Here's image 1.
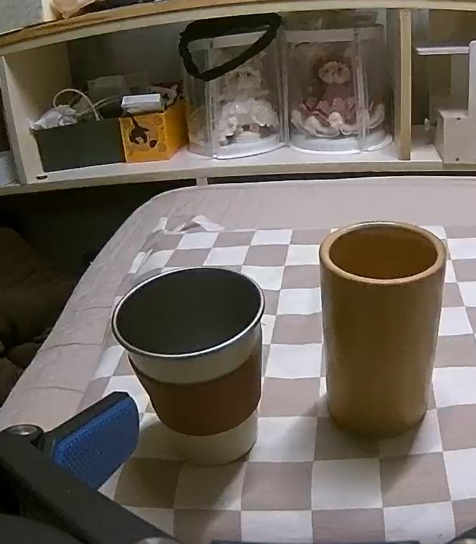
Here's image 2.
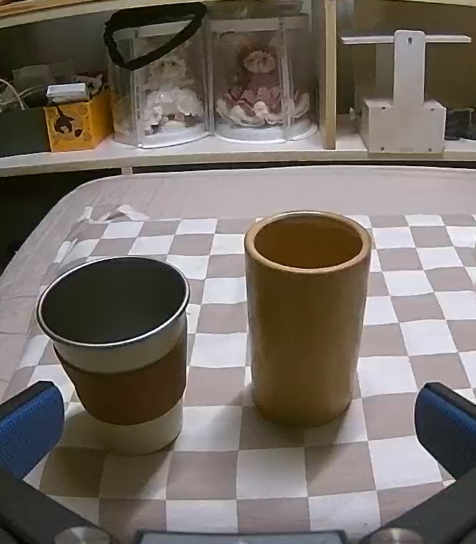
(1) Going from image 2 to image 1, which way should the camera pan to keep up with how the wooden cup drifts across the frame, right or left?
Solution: right
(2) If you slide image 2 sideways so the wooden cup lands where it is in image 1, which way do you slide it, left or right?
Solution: right
